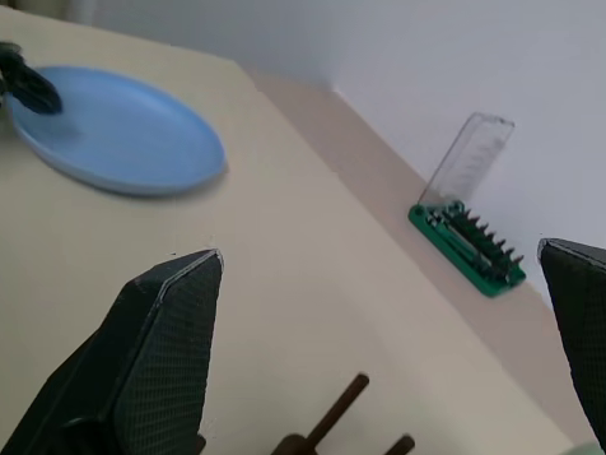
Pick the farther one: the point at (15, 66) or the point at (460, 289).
The point at (460, 289).
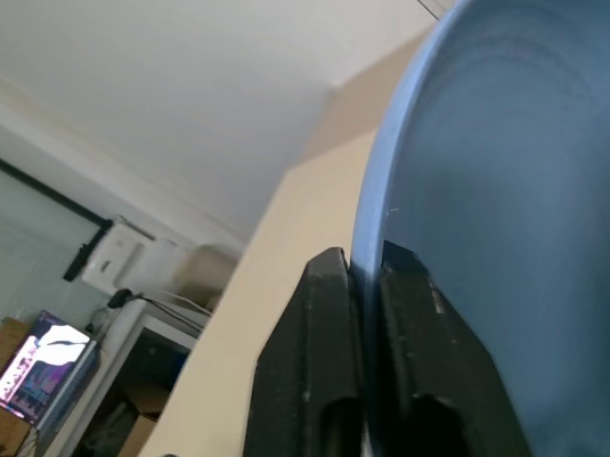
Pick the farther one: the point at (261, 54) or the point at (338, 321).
The point at (261, 54).
